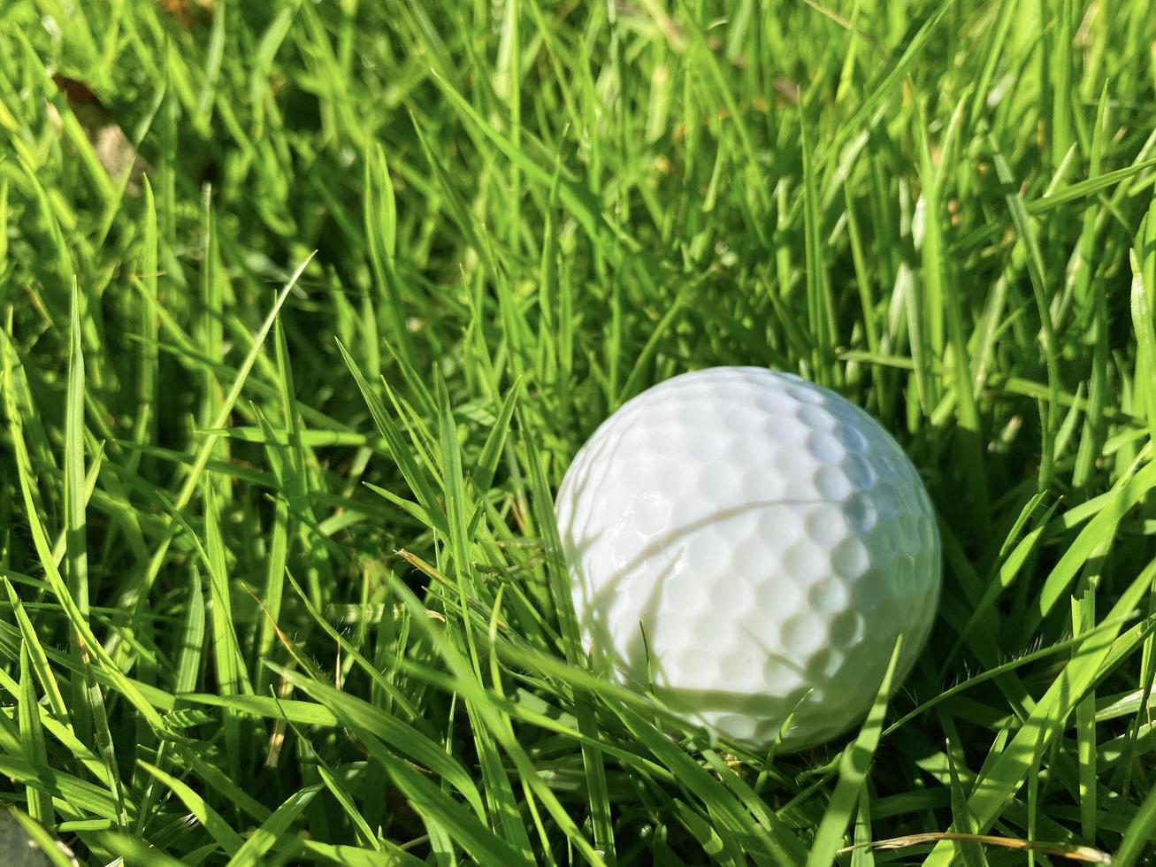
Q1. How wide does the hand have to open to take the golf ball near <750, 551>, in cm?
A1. 4.4

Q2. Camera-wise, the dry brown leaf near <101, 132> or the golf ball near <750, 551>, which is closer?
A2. golf ball

